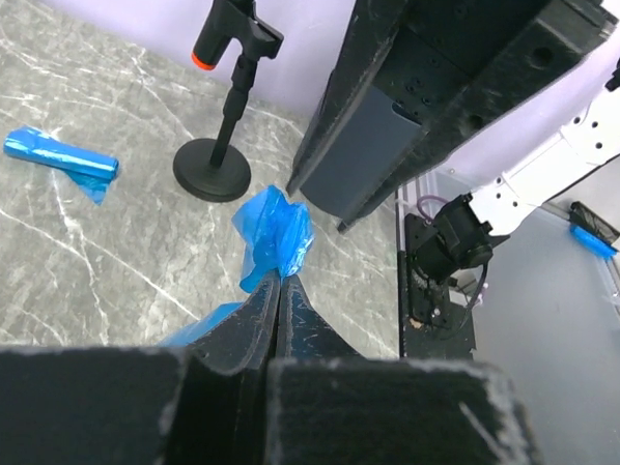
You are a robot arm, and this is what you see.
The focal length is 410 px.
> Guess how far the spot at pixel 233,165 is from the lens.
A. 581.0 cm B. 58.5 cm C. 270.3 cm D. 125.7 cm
B
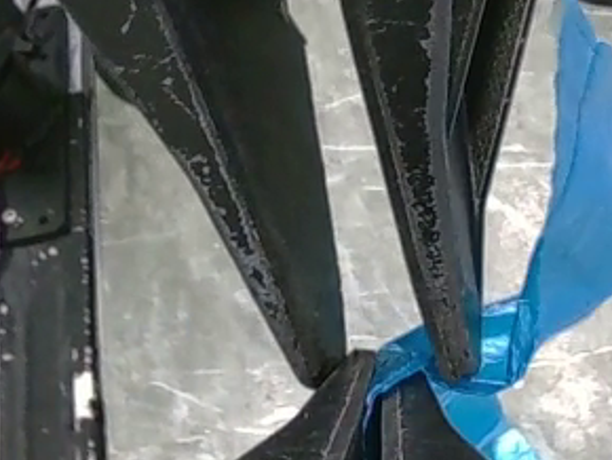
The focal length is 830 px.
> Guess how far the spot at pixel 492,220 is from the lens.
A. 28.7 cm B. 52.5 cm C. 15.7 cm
B
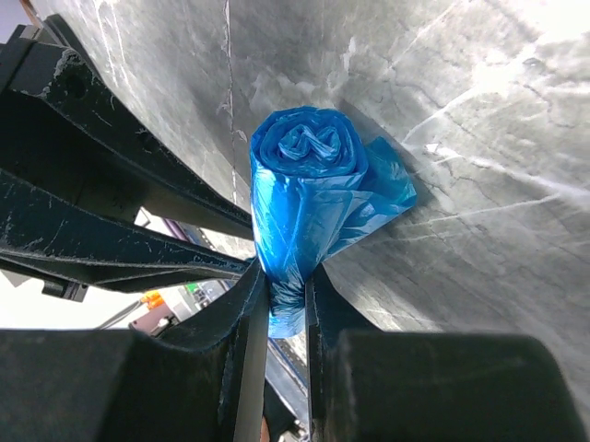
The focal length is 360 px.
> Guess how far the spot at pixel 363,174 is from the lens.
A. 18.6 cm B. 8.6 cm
B
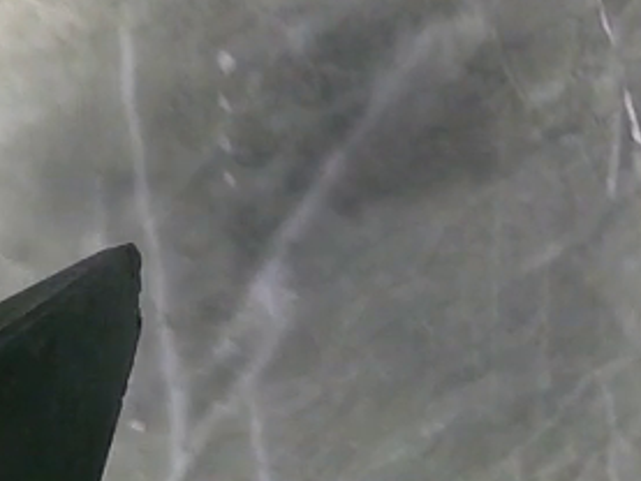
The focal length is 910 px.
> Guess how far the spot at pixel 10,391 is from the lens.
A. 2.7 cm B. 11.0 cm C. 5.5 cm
B
